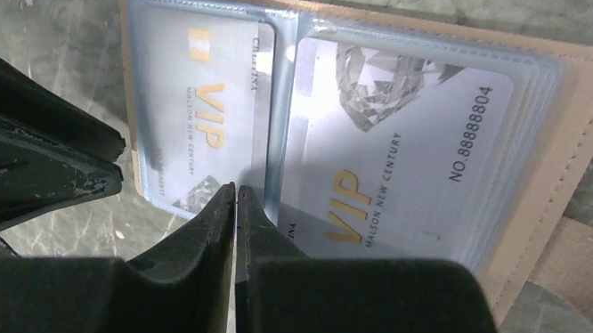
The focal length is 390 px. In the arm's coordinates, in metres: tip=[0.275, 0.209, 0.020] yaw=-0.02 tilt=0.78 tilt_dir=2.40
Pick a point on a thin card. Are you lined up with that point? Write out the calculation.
Thin card: pixel (394, 125)
Going straight down, the gripper lands at: (251, 183)
Gap right in the image: about 0.056 m
Gap up in the image: about 0.040 m
Image right, in the arm's axes = (cos(yaw), sin(yaw)) = (cos(-0.02), sin(-0.02)) = (1.000, -0.020)
Image up, in the arm's axes = (-sin(yaw), cos(yaw)) = (0.020, 1.000)
Move = gap right * image right + gap up * image up = 0.056 * (1.000, -0.020) + 0.040 * (0.020, 1.000) = (0.057, 0.039) m
Target = tip + move = (0.275, 0.209) + (0.057, 0.039) = (0.332, 0.248) m
Length of the move = sqrt(0.057^2 + 0.039^2) = 0.069 m
Lined up (within 0.02 m)? 0.069 >= 0.02, so no
